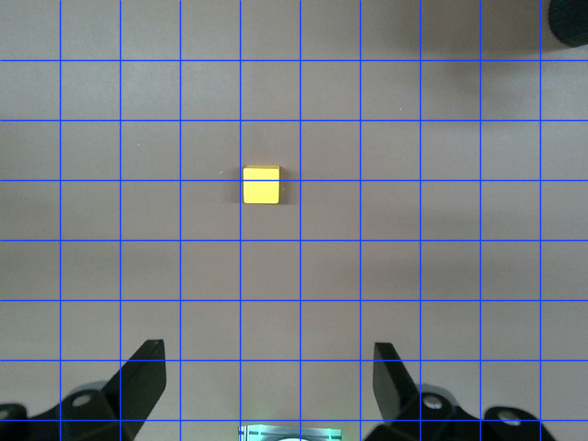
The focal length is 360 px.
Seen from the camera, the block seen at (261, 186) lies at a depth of 49.9 cm.
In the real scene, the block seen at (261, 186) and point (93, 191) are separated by 27.8 cm, point to point.
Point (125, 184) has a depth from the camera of 55.4 cm.
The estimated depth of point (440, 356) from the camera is 62.2 cm.
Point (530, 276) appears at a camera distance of 58.3 cm.
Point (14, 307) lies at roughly 61.0 cm from the camera.
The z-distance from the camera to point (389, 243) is 57.2 cm.
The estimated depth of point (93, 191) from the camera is 55.8 cm.
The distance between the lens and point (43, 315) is 61.4 cm.
